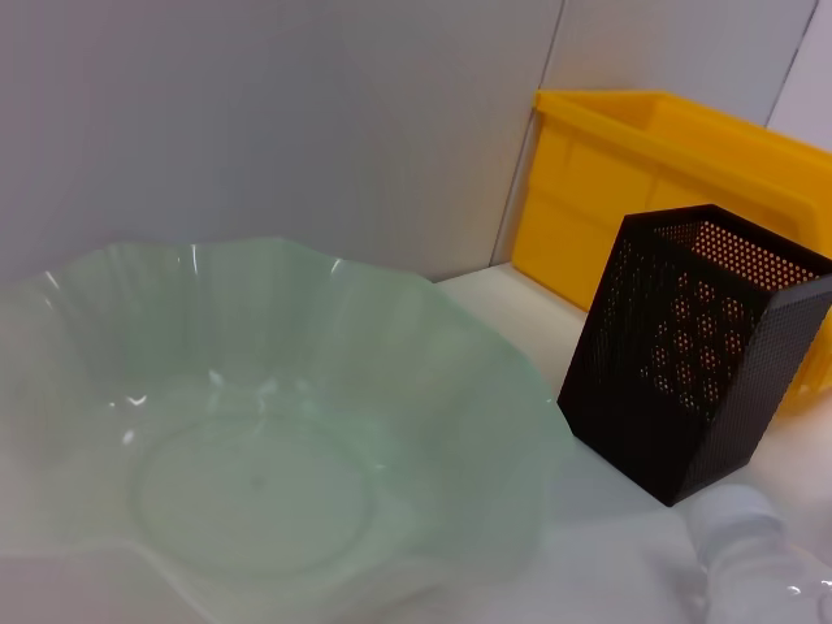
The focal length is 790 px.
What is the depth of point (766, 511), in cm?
28.5
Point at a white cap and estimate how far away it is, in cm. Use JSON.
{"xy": [723, 510], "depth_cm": 29.0}
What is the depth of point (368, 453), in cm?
34.3
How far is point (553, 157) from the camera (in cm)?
49.3
